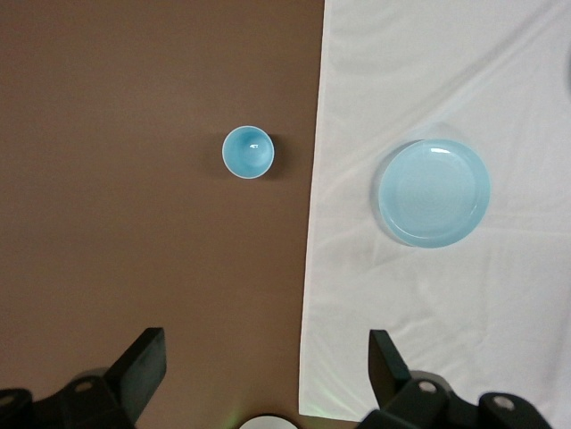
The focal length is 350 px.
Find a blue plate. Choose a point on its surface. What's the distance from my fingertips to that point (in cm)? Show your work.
Where the fingertips would meet: at (266, 349), depth ≈ 16.4 cm
Blue plate: at (434, 183), depth ≈ 58.4 cm
Ahead = object depth - fingertip depth = 58.4 - 16.4 = 42.0 cm
Right of the fingertips ≈ 25.9 cm
Down from the fingertips ≈ -12.1 cm
Distance = √(ahead² + right² + down²) = √(42.0² + 25.9² + (-12.1)²) = 50.8 cm
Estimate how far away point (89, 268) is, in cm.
64.0
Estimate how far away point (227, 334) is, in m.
0.66
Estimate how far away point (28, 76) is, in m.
0.58
